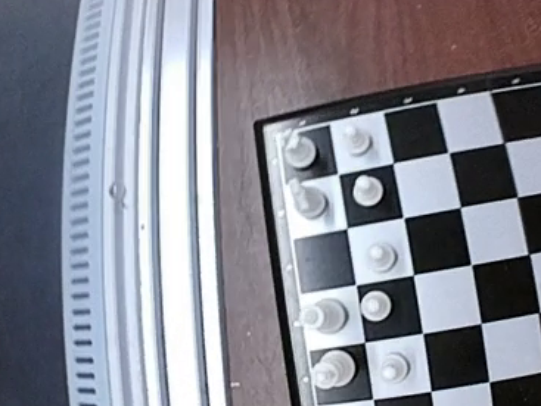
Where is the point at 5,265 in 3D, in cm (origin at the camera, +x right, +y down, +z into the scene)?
(-21.8, 4.6, 37.0)

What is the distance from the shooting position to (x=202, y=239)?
1.047 feet

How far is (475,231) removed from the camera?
250mm

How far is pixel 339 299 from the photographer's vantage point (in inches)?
10.46

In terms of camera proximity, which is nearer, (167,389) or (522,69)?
(522,69)

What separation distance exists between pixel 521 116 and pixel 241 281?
0.631 feet

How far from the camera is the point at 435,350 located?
24.3 cm

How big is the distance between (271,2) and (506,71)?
16.9cm

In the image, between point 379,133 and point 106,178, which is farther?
point 106,178

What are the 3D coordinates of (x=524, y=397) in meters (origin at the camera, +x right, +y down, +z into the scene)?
(0.131, 0.100, 0.223)

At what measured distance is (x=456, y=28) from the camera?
293 mm

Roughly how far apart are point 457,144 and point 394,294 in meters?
0.090

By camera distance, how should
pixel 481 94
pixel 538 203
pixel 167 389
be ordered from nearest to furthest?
pixel 538 203, pixel 481 94, pixel 167 389

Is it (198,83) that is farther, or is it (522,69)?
(198,83)

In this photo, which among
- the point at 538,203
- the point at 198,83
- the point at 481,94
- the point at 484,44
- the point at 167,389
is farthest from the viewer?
the point at 198,83

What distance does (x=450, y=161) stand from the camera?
0.262 m

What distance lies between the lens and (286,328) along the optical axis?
27.3 centimetres

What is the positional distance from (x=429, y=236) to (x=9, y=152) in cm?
34.4

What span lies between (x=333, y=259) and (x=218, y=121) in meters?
0.126

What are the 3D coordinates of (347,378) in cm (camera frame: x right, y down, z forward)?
(4.0, 9.2, 25.0)

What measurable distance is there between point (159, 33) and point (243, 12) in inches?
2.69

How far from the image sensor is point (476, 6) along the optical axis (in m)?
0.292

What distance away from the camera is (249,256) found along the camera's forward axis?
1.002 ft
